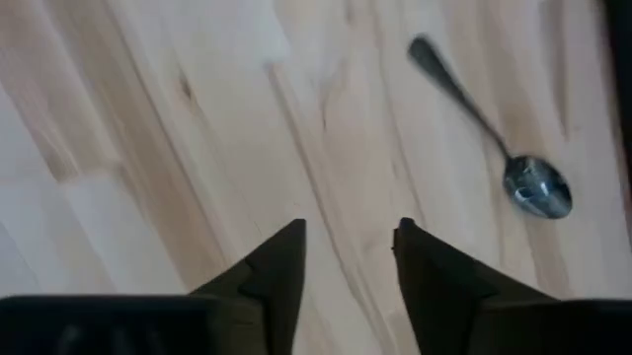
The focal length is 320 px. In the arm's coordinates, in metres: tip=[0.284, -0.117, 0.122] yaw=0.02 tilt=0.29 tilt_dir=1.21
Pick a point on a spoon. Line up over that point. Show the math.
Spoon: pixel (536, 186)
Where the gripper would land: (313, 189)
Gap right in the picture ≈ 0.164 m
Gap up in the picture ≈ 0.002 m
Picture right, in the arm's axes = (cos(yaw), sin(yaw)) = (cos(0.02), sin(0.02)) = (1.000, 0.020)
Picture up, in the arm's axes = (-sin(yaw), cos(yaw)) = (-0.020, 1.000)
Move = gap right × picture right + gap up × picture up = 0.164 × (1.000, 0.020) + 0.002 × (-0.020, 1.000) = (0.164, 0.005) m
Target = tip + move = (0.284, -0.117) + (0.164, 0.005) = (0.448, -0.112) m
Length of the move = √(0.164² + 0.005²) = 0.164 m
Lined up before the move (within 0.02 m)? 0.164 ≥ 0.02, so no
